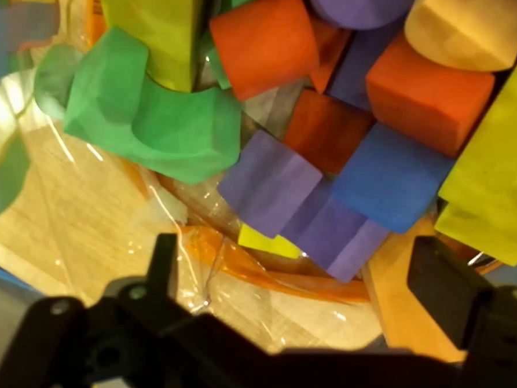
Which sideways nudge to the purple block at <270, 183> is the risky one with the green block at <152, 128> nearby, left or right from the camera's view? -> left
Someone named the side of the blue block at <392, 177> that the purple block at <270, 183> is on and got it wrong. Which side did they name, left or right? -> right
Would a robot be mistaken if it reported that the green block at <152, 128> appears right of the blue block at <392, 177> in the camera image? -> yes
